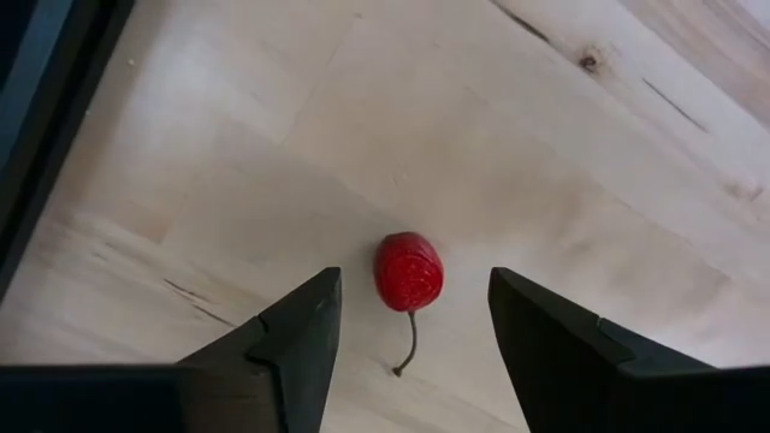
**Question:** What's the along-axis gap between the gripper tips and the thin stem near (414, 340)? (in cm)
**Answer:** 1.9 cm forward.

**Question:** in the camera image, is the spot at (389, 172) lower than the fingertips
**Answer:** No.

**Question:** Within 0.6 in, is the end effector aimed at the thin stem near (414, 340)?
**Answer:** no

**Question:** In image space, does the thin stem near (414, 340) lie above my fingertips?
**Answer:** No.

